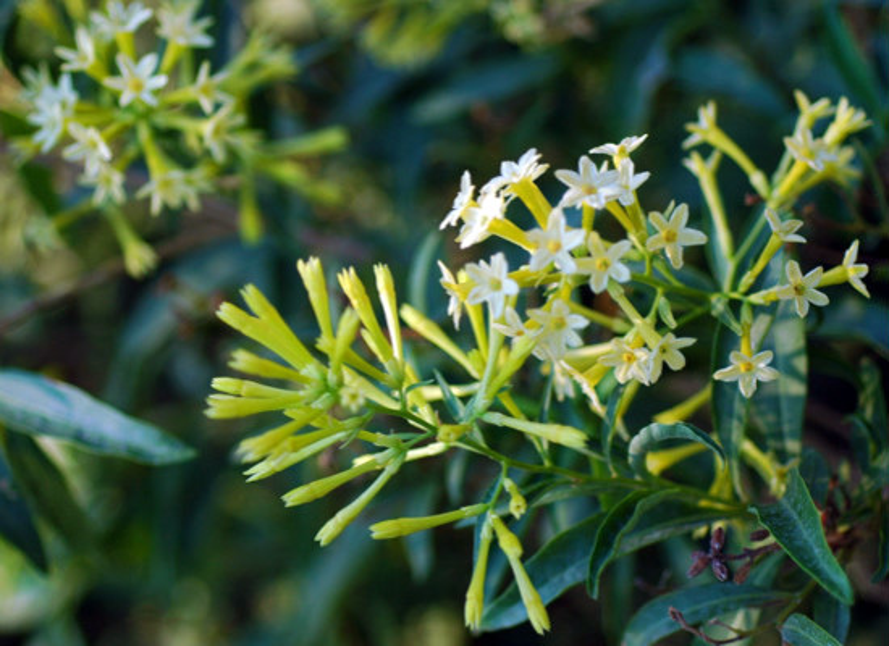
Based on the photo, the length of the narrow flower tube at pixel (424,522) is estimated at 2 centimetres.
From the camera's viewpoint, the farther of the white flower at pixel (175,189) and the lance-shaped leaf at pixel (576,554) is the white flower.
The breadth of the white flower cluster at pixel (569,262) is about 5 centimetres.
